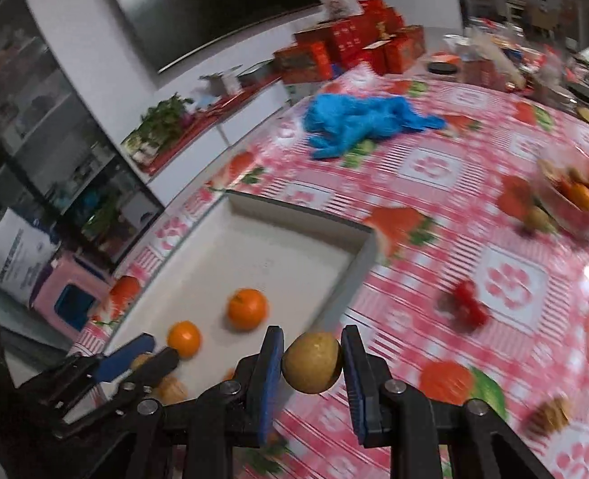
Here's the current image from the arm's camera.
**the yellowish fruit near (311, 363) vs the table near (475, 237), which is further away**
table

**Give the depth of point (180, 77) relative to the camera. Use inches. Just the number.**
58.9

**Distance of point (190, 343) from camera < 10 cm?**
No.

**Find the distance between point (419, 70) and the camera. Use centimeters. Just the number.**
191.0

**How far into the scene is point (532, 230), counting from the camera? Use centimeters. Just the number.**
19.8

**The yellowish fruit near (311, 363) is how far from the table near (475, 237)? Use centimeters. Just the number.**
21.6

